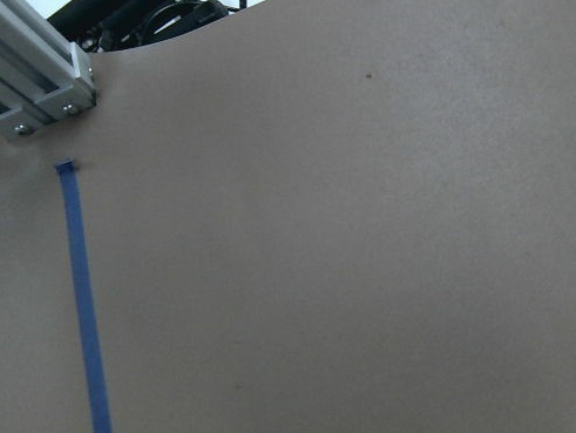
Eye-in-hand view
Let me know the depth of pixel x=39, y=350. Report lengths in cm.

The camera is 29.5cm from pixel x=39, y=350.

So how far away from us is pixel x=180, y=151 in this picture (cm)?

That's 31.4cm.

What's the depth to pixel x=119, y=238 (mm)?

Estimated at 305mm.

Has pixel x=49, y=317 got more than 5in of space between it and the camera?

Yes

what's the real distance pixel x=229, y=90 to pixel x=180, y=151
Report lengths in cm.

Estimated: 4.6cm.

